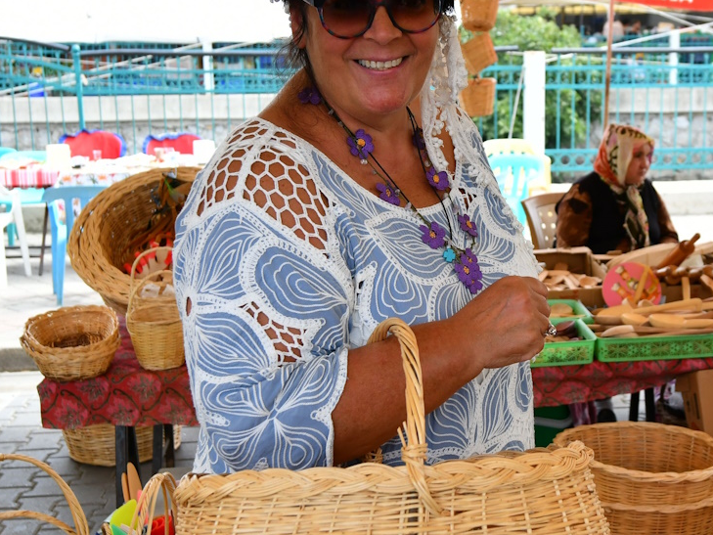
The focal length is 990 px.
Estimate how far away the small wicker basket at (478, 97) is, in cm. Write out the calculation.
Edges: (477, 77), (477, 117)
Physical size: about 21.6 cm
Size in the image = 117 - 77 = 40 px
Depth = focal length * physical size / size in the image = 990 * 21.6 / 40 = 534.6 cm
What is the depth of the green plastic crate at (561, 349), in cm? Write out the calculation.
Edges: (531, 358), (593, 358)
Physical size: about 21.6 cm
Size in the image = 593 - 531 = 62 px
Depth = focal length * physical size / size in the image = 990 * 21.6 / 62 = 344.9 cm
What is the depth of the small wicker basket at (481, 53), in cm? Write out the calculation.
Edges: (474, 34), (485, 68)
Physical size: about 19.0 cm
Size in the image = sqrt((485 - 474)^2 + (68 - 34)^2) = 36 px
Depth = focal length * physical size / size in the image = 990 * 19.0 / 36 = 522.5 cm
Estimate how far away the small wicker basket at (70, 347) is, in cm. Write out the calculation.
Edges: (20, 341), (119, 341)
Physical size: about 33.1 cm
Size in the image = 119 - 20 = 99 px
Depth = focal length * physical size / size in the image = 990 * 33.1 / 99 = 331.0 cm
